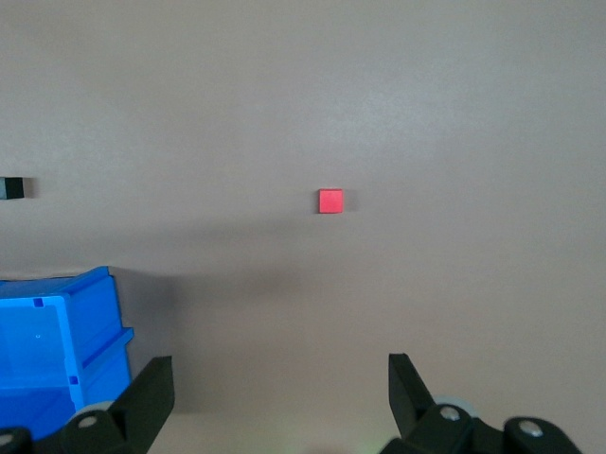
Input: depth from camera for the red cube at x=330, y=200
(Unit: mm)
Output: 565
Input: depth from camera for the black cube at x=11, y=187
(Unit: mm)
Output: 591
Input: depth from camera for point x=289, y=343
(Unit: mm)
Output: 641
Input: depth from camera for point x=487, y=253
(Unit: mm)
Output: 591
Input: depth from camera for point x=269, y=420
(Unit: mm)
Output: 671
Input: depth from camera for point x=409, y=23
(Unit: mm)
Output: 536
